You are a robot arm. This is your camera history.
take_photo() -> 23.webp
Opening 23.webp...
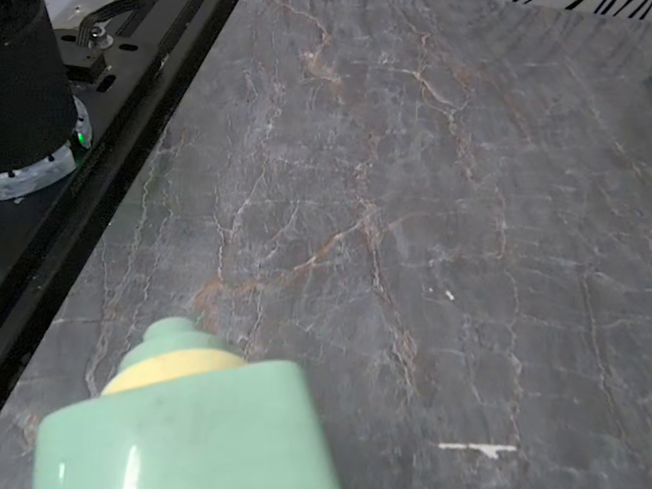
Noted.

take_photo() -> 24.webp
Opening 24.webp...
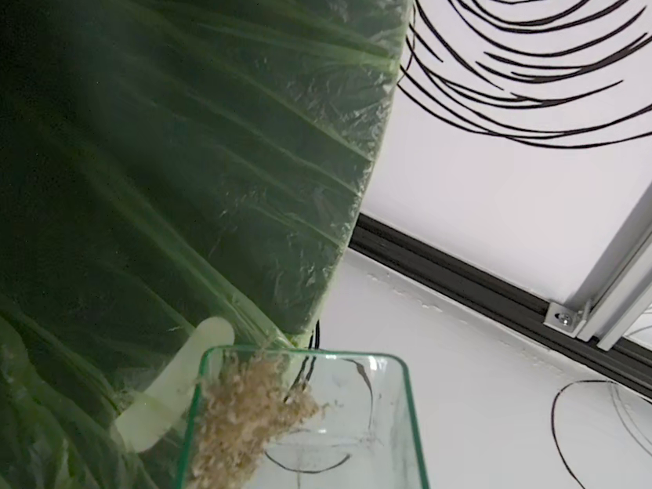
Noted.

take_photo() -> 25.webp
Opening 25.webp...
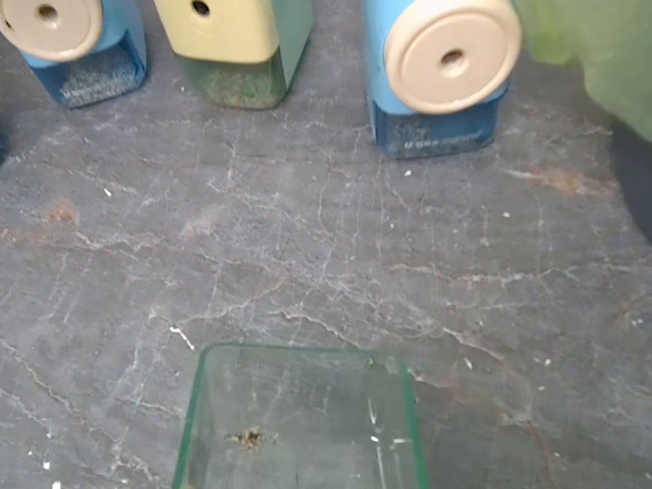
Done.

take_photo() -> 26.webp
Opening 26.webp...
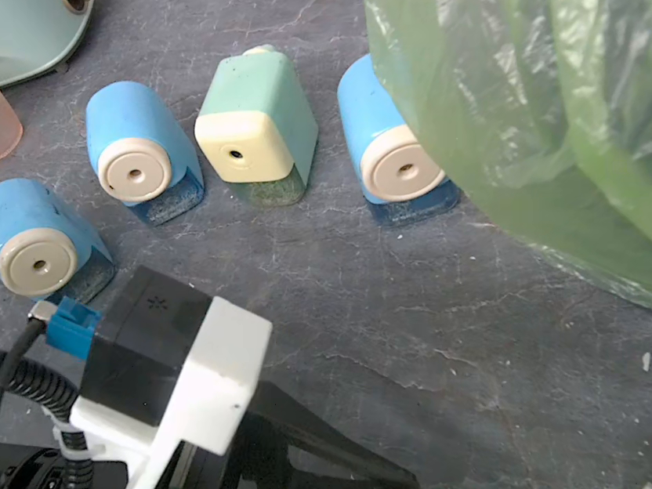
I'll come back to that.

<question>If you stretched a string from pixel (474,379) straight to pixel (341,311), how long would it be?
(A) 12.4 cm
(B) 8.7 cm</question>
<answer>B</answer>
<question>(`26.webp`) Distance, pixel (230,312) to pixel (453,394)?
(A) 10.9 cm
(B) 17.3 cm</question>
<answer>B</answer>
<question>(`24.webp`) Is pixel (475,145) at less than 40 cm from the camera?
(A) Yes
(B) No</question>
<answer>B</answer>
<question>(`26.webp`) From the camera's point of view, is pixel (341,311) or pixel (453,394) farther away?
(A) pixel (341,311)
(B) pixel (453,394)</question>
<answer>A</answer>
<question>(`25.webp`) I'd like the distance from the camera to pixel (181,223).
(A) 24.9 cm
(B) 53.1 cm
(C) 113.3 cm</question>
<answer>A</answer>
